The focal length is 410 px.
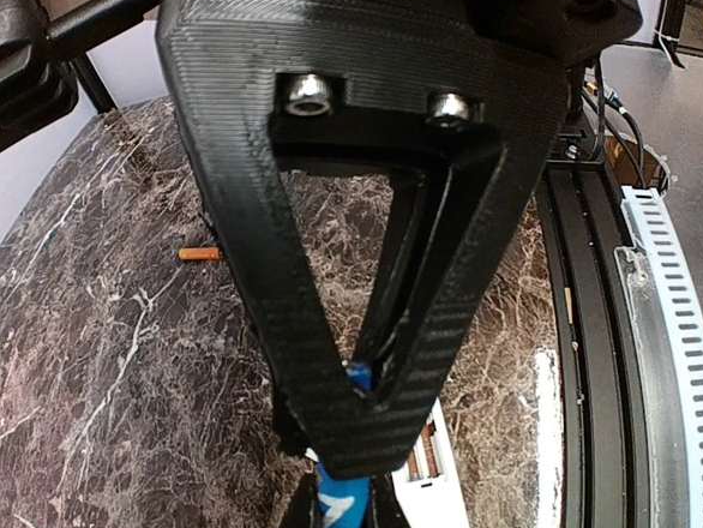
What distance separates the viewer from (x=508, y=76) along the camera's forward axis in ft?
0.18

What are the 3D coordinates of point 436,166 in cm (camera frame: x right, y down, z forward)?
(1.7, -1.9, 8.0)

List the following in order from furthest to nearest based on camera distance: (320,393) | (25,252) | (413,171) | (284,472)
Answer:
1. (25,252)
2. (284,472)
3. (413,171)
4. (320,393)

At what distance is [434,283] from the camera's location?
65 mm

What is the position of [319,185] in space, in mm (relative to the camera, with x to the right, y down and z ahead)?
(-30, -74, 383)

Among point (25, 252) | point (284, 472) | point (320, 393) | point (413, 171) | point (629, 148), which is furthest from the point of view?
point (25, 252)

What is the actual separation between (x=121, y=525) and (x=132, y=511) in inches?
0.58

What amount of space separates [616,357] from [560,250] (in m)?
0.10

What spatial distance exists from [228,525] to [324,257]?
212 mm

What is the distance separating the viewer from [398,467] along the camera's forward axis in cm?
6.8

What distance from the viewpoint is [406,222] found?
87 millimetres

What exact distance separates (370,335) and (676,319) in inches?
10.99

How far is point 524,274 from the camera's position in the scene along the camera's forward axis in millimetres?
286

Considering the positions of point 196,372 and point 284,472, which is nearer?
point 284,472

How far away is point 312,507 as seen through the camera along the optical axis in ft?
0.24

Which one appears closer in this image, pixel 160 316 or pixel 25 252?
pixel 160 316

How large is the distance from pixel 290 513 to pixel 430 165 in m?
0.07

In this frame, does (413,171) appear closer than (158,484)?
Yes

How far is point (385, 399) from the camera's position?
2.59 inches

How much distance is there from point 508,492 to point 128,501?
0.26m

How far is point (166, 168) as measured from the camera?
18.06 inches

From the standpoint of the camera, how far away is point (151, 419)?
0.27m

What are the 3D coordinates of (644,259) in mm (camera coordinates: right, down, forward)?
(229, -4, 266)
